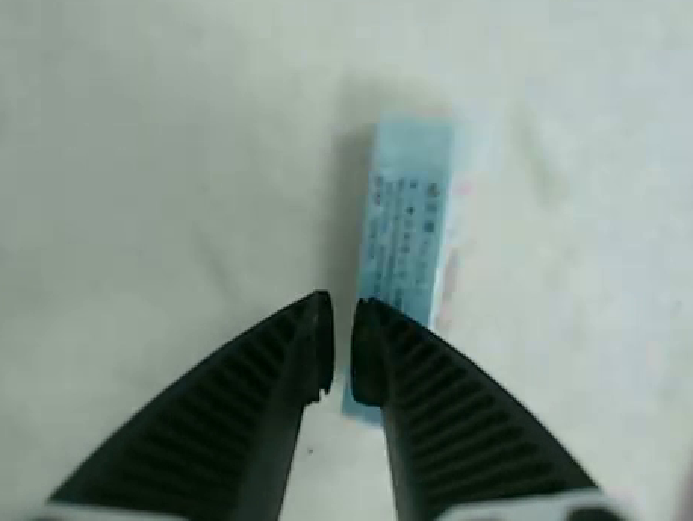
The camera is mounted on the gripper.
(1) camera to the light blue eraser seen at (404, 235) distance pls
Use m. Leave out the unit.
Solution: 0.135
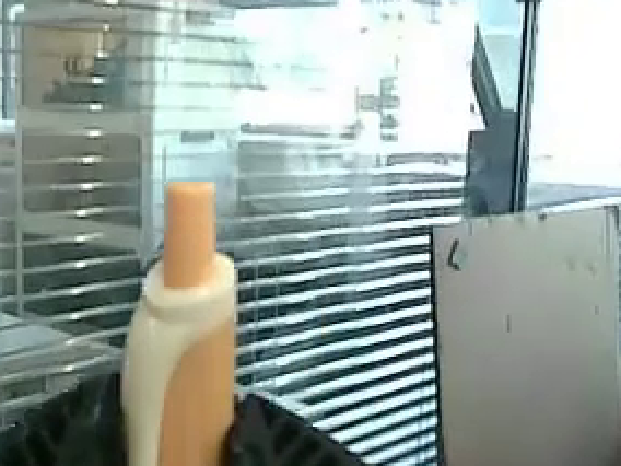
(2) camera to the pen seen at (182, 449) distance pls
Use m. Leave out the unit.
Solution: 0.124
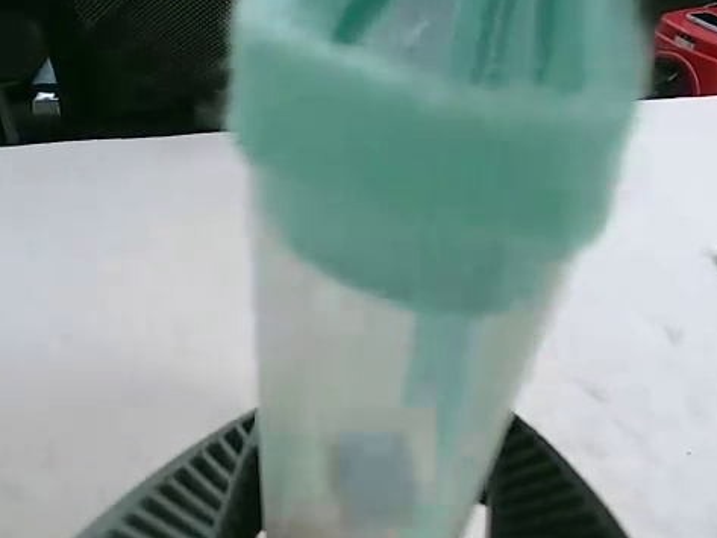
(3) camera to the spot at pixel (544, 376) distance pls
Use m. Leave out the unit.
Solution: 0.302
